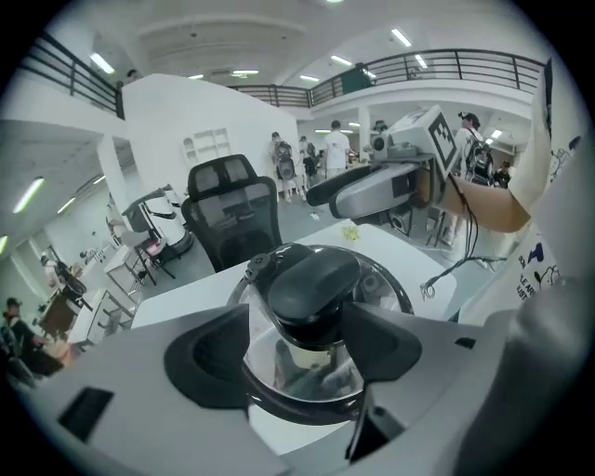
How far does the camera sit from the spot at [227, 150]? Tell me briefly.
About 300.4 cm.
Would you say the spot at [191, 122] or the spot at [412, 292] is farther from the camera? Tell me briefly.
The farther one is the spot at [191, 122].
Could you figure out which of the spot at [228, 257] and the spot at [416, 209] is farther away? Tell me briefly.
The spot at [228, 257] is more distant.
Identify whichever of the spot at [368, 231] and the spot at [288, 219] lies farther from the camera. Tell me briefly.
It's the spot at [288, 219].
